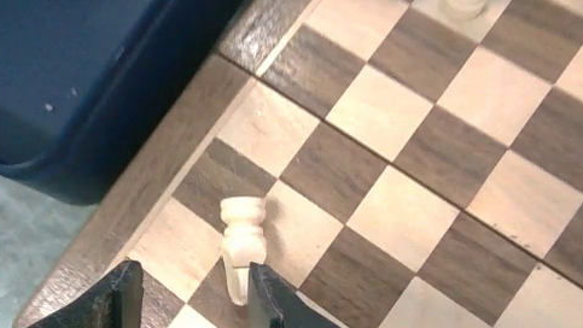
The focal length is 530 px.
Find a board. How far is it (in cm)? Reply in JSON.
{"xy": [477, 157], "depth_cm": 19.2}
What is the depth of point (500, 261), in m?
0.184
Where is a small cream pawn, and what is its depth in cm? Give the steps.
Pixel: (242, 211)
Opposite edges: (242, 196), (246, 300)
Span in the image = √((246 - 242)² + (300 - 196)²) = 104 px
Actual span ≈ 3.8 cm
Depth = focal length × actual span / span in the image = 530 × 3.8 / 104 = 19.4 cm
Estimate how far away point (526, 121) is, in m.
0.192
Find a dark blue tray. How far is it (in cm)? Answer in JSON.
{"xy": [40, 64], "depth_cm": 25.9}
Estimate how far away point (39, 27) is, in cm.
26.4
